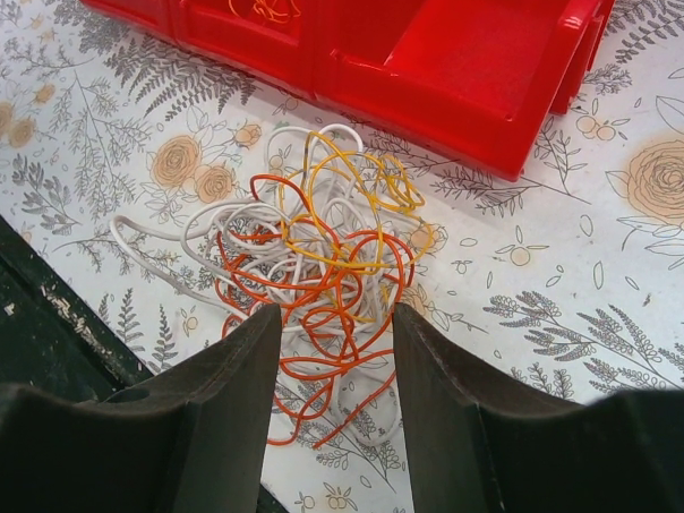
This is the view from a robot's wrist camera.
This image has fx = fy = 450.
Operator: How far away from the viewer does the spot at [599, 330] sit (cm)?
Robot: 19.7
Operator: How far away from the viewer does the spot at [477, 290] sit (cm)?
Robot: 21.8
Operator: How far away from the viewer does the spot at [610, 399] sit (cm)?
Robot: 3.6
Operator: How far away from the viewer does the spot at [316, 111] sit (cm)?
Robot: 28.0
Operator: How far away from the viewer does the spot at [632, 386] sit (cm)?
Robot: 18.7
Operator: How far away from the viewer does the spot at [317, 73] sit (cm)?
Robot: 23.7
